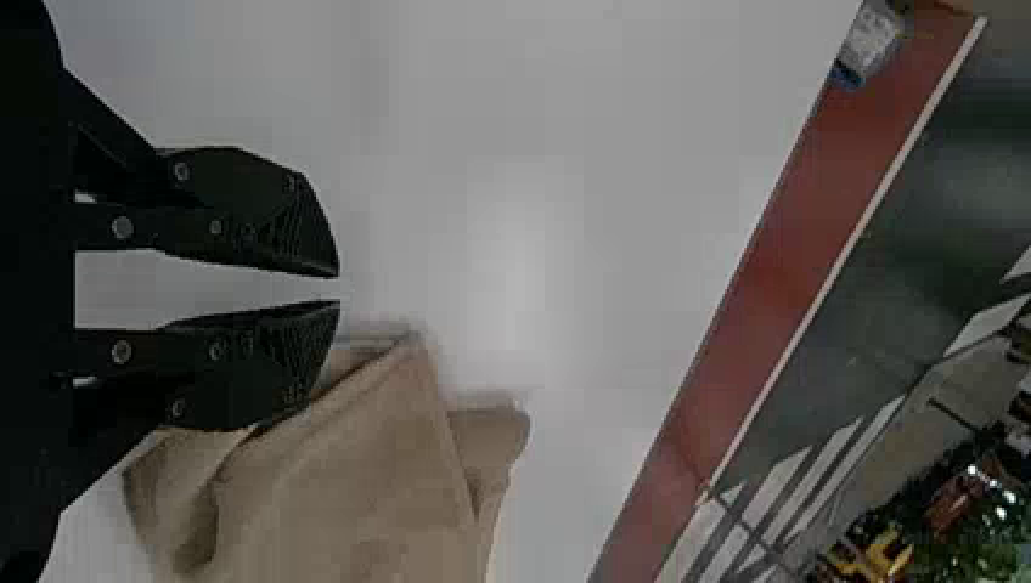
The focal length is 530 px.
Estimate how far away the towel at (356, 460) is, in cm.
35.6
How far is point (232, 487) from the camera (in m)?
0.310
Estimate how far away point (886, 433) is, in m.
5.707
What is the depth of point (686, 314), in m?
0.499
